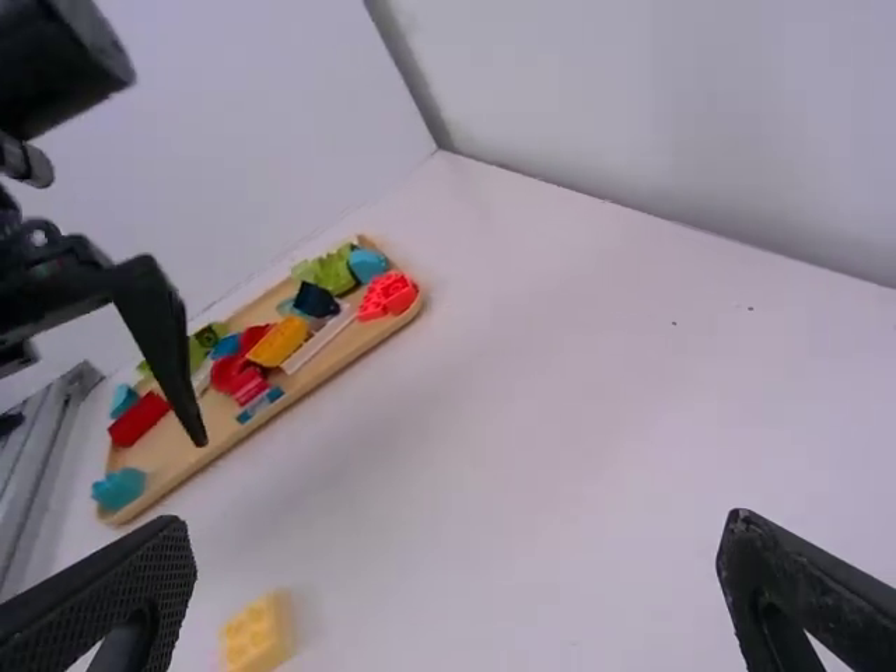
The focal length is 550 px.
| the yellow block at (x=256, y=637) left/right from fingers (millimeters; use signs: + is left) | 114 |
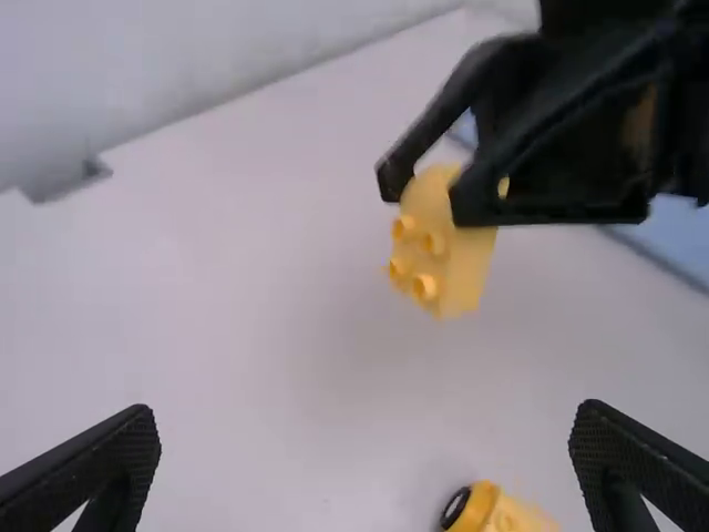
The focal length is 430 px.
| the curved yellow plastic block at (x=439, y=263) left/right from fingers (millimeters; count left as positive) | -25 |
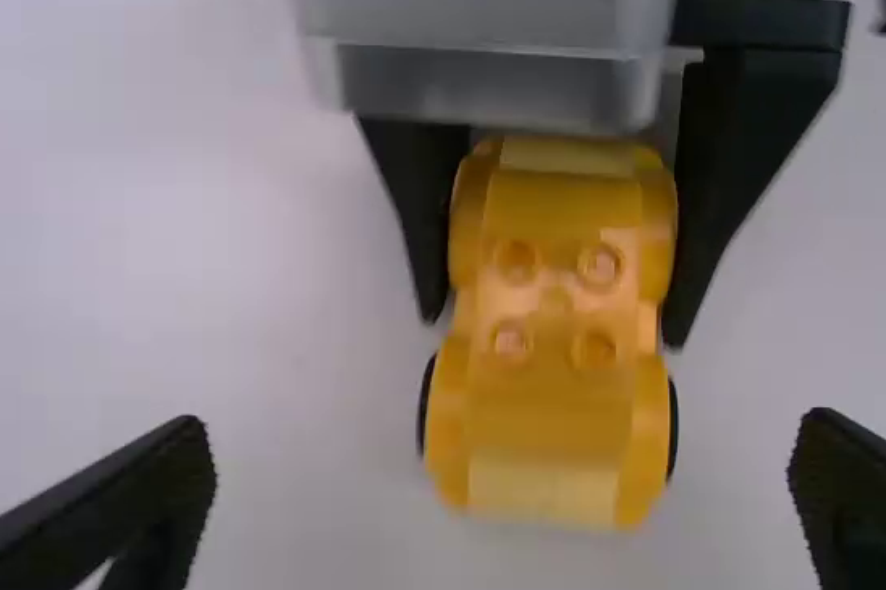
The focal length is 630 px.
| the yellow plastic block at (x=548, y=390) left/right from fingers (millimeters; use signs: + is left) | -10 |
